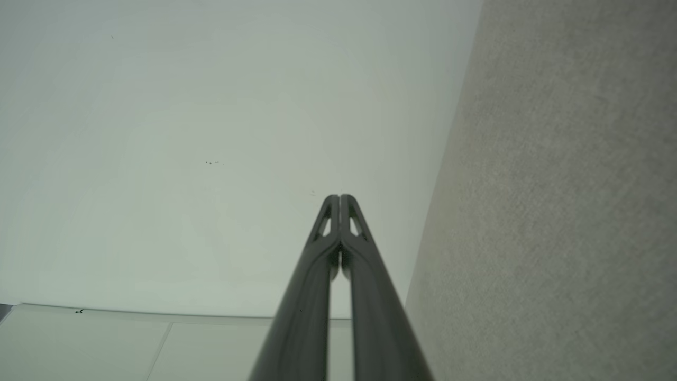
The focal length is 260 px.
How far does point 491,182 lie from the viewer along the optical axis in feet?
0.771

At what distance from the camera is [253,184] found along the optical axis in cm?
64.1

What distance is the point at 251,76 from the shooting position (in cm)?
52.6

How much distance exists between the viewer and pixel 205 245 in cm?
73.8

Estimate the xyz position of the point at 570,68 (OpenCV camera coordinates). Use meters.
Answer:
(0.143, -0.072, 0.150)

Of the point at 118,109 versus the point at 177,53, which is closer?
the point at 177,53

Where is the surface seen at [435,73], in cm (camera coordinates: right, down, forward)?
(19.4, -22.4, 50.7)

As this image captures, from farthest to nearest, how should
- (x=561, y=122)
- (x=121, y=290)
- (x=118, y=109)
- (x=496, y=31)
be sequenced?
(x=121, y=290)
(x=118, y=109)
(x=496, y=31)
(x=561, y=122)

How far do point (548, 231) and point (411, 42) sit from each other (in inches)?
16.99

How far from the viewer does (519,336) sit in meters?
0.194

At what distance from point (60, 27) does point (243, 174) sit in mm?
449

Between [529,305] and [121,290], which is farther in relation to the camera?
[121,290]

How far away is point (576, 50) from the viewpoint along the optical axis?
14.7cm

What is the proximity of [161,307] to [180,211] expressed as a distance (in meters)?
0.478

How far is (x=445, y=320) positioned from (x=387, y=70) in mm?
444

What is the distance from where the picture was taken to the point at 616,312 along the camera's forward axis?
0.124m

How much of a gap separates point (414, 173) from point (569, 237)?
0.492 metres

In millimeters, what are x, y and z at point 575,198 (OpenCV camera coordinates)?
(142, 7, 148)

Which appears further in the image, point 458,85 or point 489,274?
point 458,85

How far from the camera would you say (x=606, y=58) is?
12.8 cm

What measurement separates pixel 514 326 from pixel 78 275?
3.914 ft

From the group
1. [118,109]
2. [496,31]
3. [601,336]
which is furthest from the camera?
[118,109]

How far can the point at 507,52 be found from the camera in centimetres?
21.5
